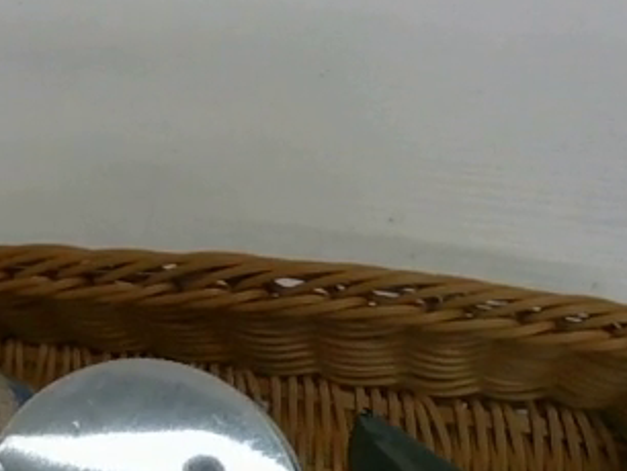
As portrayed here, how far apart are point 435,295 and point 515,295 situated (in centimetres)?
2.2

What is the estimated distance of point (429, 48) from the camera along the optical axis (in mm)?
346

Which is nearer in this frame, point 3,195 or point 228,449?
point 228,449

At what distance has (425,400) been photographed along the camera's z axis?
10.91 inches

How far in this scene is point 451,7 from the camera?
0.35 meters

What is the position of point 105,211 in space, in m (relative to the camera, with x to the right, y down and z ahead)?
(-0.083, -0.010, 0.319)

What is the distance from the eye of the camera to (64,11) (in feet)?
1.17

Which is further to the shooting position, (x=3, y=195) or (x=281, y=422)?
(x=3, y=195)

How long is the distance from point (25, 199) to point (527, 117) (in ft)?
0.66

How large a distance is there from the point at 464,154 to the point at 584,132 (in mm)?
46

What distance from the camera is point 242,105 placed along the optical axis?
33.7 cm

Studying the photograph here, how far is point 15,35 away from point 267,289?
0.623ft

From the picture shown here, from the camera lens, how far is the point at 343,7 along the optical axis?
35.4 centimetres

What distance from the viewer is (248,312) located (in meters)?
0.24

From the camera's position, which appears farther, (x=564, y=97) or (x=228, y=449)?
(x=564, y=97)

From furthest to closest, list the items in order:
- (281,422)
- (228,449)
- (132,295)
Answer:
(281,422) > (132,295) > (228,449)

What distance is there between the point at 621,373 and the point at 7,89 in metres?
0.26

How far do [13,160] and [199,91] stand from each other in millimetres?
83

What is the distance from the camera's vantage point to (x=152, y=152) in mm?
329

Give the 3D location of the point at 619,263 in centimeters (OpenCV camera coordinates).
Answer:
(10.9, 1.1, 30.8)

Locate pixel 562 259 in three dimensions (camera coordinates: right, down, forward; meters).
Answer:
(0.089, 0.009, 0.309)

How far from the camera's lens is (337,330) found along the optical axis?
9.86 inches

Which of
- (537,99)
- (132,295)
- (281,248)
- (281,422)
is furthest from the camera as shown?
(537,99)
